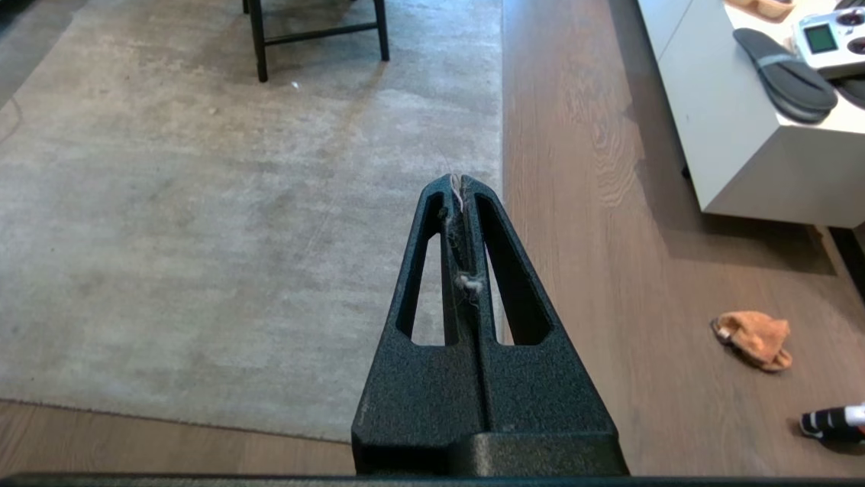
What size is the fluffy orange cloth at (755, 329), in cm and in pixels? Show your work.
Real size ≈ 10.7 cm
Edge pixels: (747, 357), (761, 313)
Size in pixels = sqrt((761 - 747)^2 + (357 - 313)^2) = 46 px
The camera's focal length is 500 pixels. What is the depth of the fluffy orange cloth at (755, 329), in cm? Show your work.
Depth = focal length * real size / size in pixels = 500 * 10.7 / 46 = 116.3 cm
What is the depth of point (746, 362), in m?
1.111
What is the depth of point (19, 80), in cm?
149.8
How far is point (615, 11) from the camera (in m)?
1.944
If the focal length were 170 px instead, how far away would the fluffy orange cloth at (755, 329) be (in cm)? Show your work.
Depth = focal length * real size / size in pixels = 170 * 10.7 / 46 = 39.5 cm
